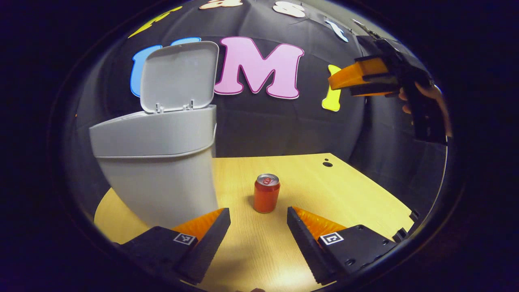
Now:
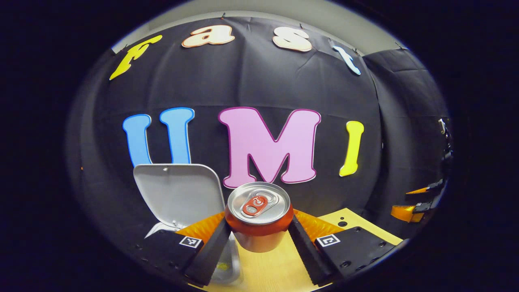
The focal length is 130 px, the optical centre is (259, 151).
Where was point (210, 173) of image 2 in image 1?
[214, 48]
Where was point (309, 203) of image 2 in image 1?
[292, 131]
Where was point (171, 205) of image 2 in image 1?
[167, 80]
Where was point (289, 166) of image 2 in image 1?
[274, 81]
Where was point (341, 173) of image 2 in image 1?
[324, 105]
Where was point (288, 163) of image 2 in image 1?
[273, 77]
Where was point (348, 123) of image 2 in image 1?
[329, 65]
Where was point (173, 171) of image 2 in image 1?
[184, 48]
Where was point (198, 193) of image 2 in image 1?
[197, 64]
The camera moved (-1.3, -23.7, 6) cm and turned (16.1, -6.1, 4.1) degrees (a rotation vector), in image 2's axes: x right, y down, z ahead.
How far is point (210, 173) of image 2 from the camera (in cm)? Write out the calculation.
In image 1: (214, 48)
Lens distortion: too large to triangulate
Depth by eye ≈ 20.9 cm
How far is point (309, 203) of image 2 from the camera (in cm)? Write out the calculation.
In image 1: (292, 131)
Lens distortion: too large to triangulate
Depth by eye ≈ 54.1 cm
